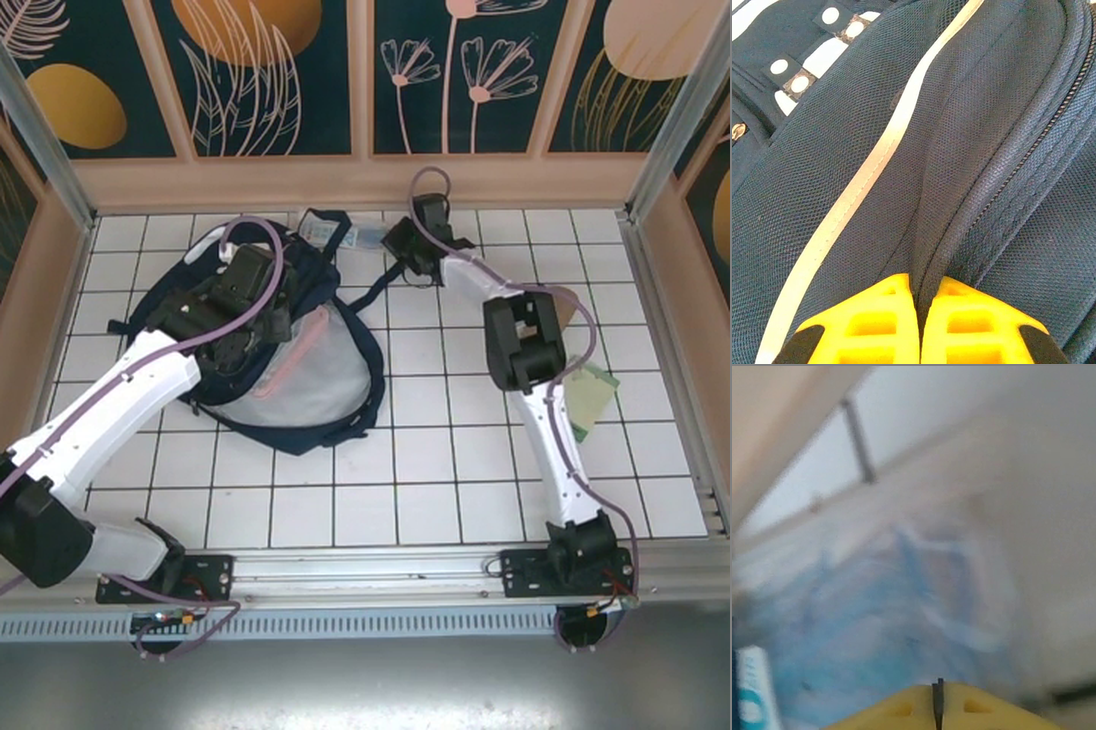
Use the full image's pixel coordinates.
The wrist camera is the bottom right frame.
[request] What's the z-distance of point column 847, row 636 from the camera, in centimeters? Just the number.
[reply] 13.5
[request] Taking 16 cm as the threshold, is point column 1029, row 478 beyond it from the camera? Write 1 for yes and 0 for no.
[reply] 0
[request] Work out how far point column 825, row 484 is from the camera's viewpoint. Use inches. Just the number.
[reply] 5.8
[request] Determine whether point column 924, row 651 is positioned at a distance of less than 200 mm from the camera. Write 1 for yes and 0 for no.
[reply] 1
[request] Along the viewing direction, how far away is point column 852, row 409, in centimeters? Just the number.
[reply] 13.6
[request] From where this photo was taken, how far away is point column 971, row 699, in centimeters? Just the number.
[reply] 8.2
